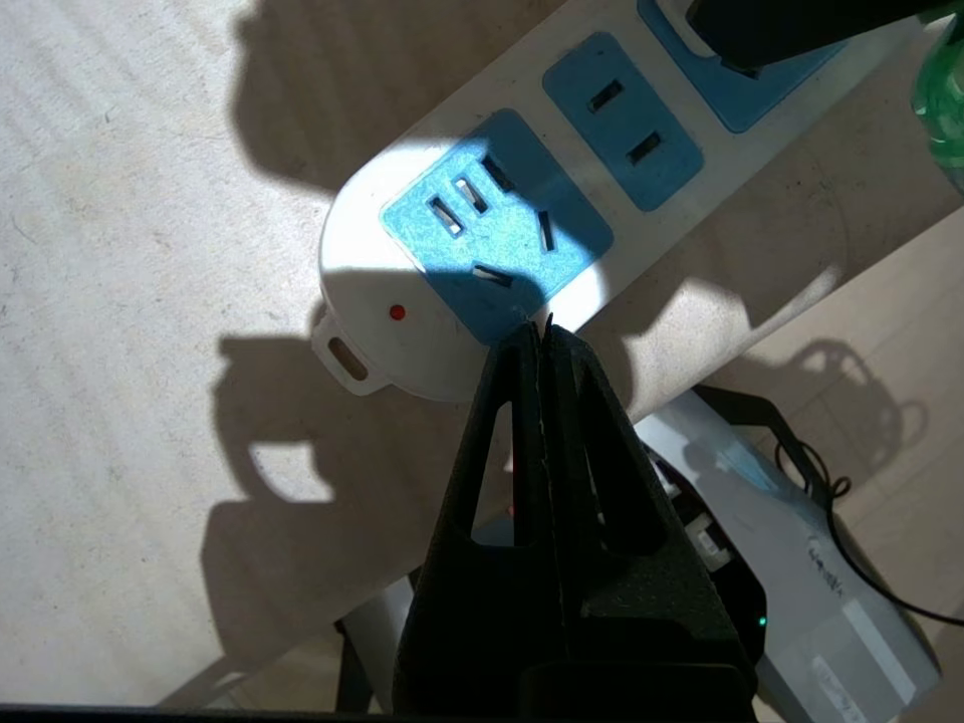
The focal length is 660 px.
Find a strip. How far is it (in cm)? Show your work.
Pixel: (482, 231)
Opposite edges: (506, 51), (669, 251)
Apparent size = sqrt((669 - 506)^2 + (251 - 51)^2) = 258 px
Physical size ≈ 5.7 cm
Depth = focal length * physical size / apparent size = 660 * 5.7 / 258 = 14.6 cm
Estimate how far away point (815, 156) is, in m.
0.165
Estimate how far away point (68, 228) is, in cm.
15.2
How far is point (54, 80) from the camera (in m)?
0.149
